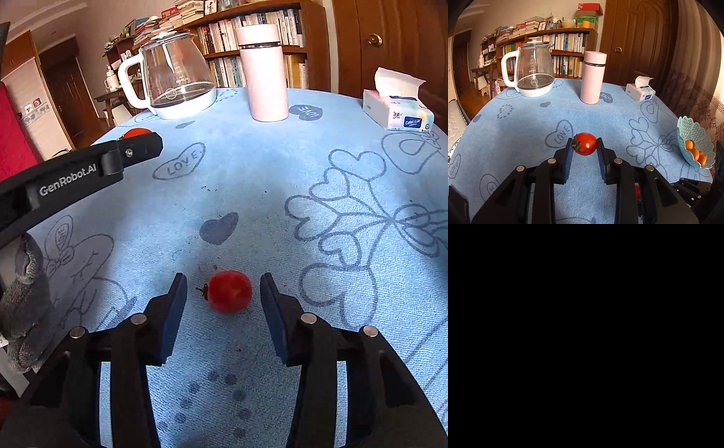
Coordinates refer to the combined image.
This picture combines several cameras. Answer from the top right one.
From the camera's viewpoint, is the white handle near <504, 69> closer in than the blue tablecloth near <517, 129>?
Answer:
no
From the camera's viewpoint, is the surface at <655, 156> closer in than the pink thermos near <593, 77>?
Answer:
yes
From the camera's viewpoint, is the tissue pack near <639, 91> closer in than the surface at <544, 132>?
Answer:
no
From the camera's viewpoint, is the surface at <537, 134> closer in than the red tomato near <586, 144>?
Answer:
no
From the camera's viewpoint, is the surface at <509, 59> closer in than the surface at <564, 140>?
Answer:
no
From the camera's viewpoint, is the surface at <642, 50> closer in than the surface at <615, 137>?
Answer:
no
